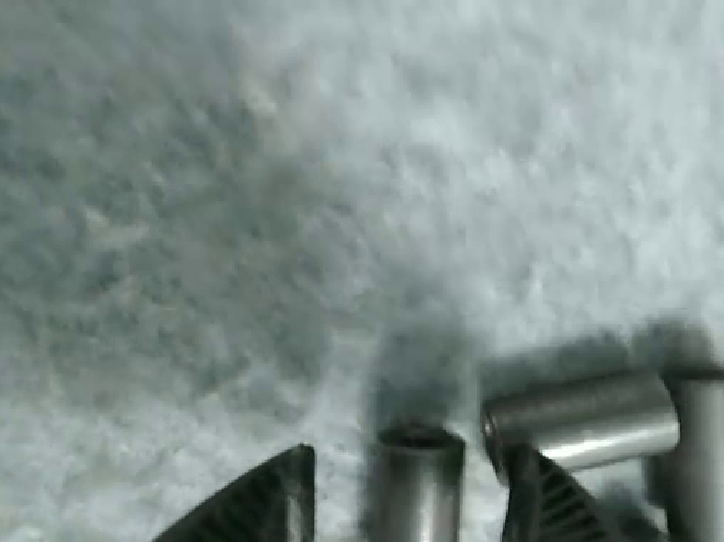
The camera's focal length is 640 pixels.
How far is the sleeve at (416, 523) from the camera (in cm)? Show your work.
Physical size ≈ 1.5 cm
Opposite edges: (372, 520), (459, 526)
Size in the image = √((459 − 372)² + (526 − 520)²) = 87 px
Depth = focal length × physical size ÷ size in the image = 640 × 1.5 ÷ 87 = 11.0 cm
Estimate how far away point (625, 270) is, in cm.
11.5
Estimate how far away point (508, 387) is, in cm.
11.8
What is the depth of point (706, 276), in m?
0.116
